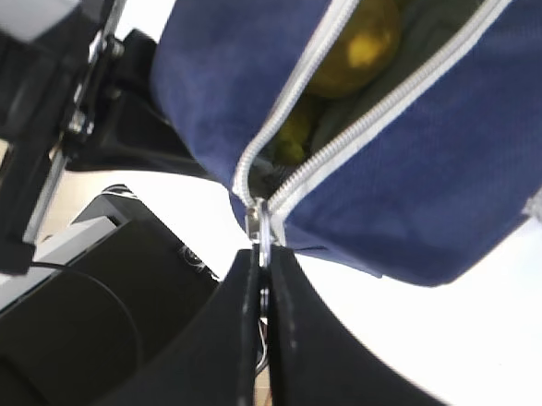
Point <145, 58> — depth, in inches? around 8.2 in
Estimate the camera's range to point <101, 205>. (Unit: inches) around 41.1 in
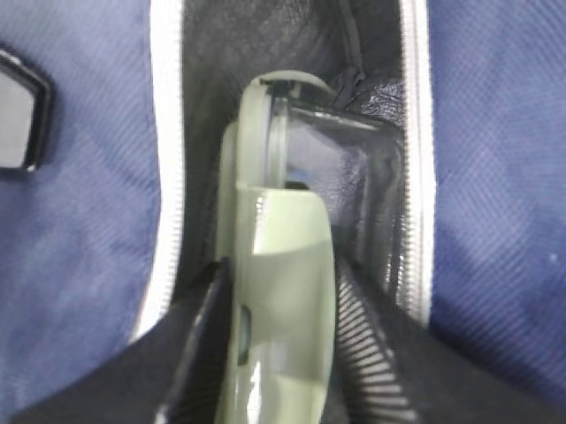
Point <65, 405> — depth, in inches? around 2.3 in
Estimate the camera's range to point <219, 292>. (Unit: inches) around 3.8 in
